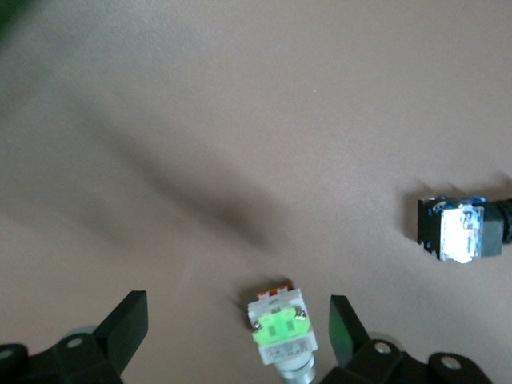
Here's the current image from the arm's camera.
The horizontal and vertical correction to target the black switch at (462, 229) is 13 cm right and 4 cm up.
Right now, the button at (280, 330) is 4 cm from the gripper tips.
